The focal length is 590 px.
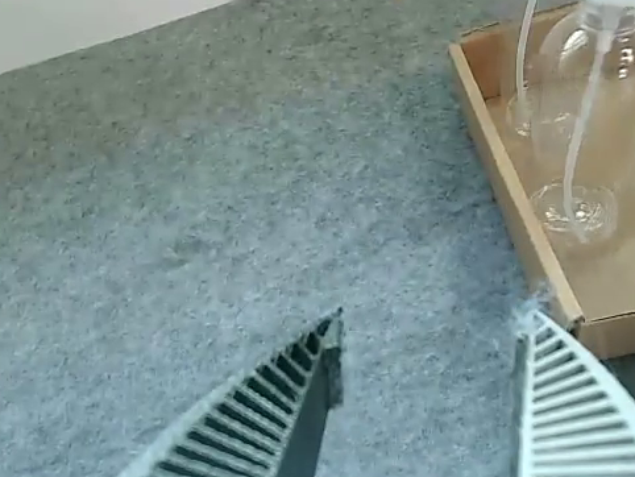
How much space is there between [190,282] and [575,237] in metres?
0.176

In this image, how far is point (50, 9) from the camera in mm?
405

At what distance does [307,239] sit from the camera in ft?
0.935

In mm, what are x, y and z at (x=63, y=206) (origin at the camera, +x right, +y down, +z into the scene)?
(-140, -18, 342)

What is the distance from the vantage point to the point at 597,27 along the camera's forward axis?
0.182 m

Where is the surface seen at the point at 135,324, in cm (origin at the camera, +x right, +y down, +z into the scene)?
(-8.5, 4.0, 28.4)

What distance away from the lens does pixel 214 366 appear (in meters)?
0.261

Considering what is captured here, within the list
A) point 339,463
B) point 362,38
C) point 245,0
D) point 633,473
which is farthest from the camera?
point 245,0

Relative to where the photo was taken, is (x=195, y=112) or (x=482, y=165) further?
(x=195, y=112)

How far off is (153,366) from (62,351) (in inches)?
1.96

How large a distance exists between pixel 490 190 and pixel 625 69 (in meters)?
0.096

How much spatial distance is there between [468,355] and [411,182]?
9.2cm

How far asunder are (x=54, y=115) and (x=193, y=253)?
0.163m

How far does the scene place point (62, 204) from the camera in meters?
0.342

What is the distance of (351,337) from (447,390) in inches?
1.81

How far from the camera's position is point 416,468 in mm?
215

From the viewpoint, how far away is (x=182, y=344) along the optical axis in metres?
0.271

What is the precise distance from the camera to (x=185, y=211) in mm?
316

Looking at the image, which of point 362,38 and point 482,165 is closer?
point 482,165

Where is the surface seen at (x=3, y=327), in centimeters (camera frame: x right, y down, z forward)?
(-15.4, 4.4, 30.4)

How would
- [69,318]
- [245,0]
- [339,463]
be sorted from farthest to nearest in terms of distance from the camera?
[245,0] → [69,318] → [339,463]

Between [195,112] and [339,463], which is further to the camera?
[195,112]

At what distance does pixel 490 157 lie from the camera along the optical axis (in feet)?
0.801
